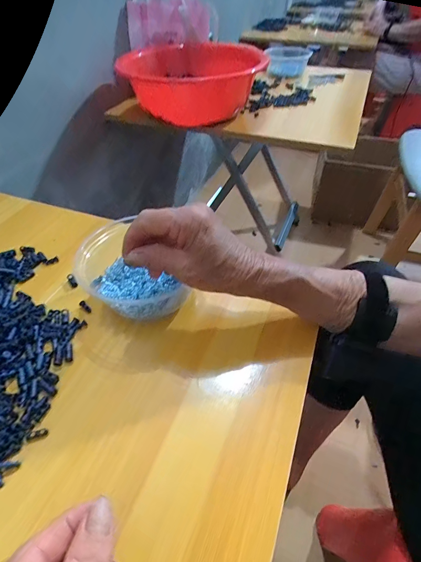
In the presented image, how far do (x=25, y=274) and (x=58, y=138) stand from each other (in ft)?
1.745

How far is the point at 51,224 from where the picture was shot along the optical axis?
474 mm

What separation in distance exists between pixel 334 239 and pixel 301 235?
13.3cm

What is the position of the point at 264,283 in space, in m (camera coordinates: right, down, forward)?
(0.048, 0.003, 0.282)

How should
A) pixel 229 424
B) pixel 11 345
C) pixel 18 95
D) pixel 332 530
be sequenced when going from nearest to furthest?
pixel 229 424, pixel 11 345, pixel 332 530, pixel 18 95

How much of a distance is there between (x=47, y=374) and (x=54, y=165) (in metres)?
0.668

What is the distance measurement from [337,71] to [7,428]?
1.165 m

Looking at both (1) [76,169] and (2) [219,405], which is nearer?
(2) [219,405]

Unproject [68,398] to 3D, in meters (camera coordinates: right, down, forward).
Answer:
(-0.129, 0.107, 0.288)

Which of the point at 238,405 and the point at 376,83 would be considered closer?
the point at 238,405

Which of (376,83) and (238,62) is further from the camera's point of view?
(376,83)

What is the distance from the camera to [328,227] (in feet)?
4.195

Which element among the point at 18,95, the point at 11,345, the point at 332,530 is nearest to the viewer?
the point at 11,345

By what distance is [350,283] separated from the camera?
0.986 ft

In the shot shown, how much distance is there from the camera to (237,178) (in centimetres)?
96.9

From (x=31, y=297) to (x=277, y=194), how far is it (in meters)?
1.088

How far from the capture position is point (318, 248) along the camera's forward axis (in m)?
1.187

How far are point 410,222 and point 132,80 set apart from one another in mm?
747

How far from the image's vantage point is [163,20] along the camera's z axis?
829 millimetres

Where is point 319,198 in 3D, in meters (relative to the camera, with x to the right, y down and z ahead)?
(0.486, -0.369, 1.415)

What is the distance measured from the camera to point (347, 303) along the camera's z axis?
297mm

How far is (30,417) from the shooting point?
0.893 feet

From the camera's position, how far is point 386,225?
1.205m
